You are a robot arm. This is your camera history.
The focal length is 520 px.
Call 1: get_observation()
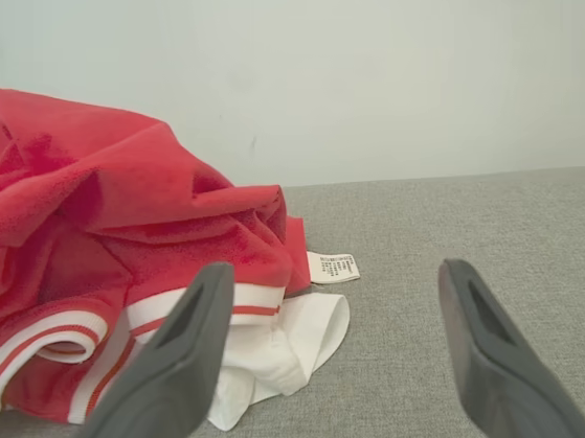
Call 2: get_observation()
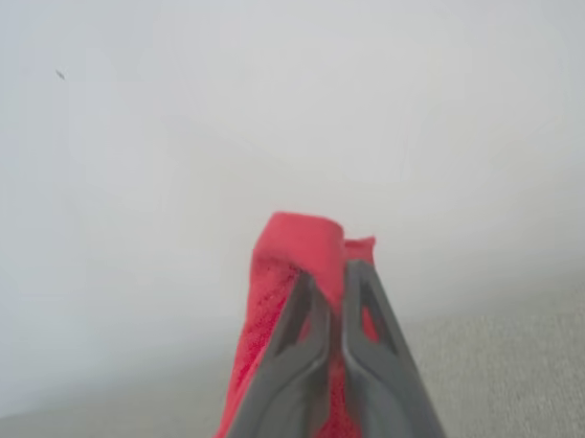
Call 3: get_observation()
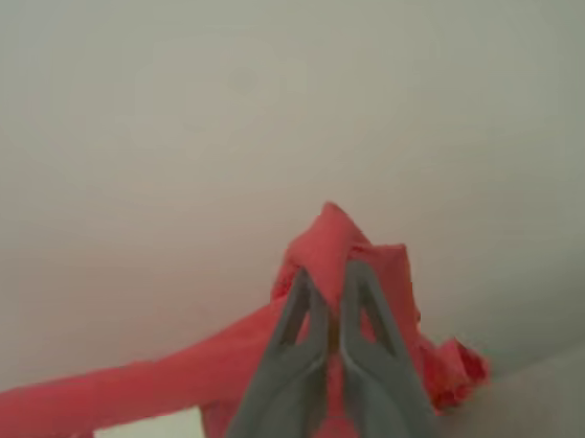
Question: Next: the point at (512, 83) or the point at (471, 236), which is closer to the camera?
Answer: point at (512, 83)

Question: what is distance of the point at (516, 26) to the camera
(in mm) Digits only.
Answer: 244

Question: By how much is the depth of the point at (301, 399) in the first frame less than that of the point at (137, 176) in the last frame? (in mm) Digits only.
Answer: 73

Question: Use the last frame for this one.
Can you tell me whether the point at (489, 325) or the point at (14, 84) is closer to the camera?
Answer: point at (14, 84)

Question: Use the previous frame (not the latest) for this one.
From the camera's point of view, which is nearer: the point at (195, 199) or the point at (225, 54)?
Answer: point at (225, 54)

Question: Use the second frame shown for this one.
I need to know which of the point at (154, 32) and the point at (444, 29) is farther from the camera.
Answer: point at (154, 32)

